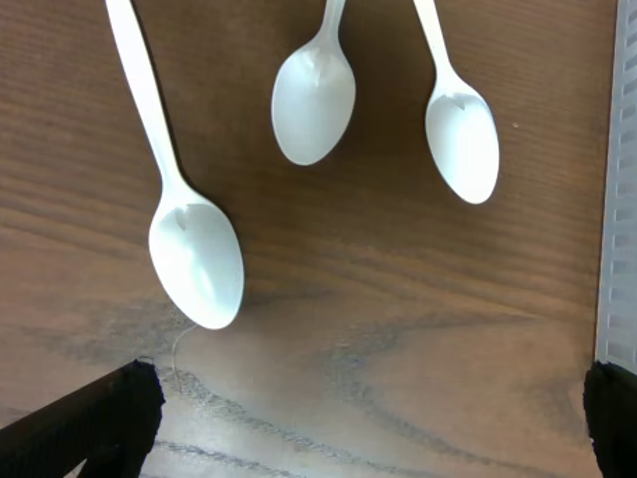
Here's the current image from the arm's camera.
> tcp to the close spoon @ (194, 248) along the approach axis, how far
1. 72 millimeters
2. 103 millimeters
3. 210 millimeters
4. 147 millimeters
2.
> How far should you strafe to line up with the close spoon @ (194, 248)?
1. 76 millimeters to the right
2. 76 millimeters to the left
2.
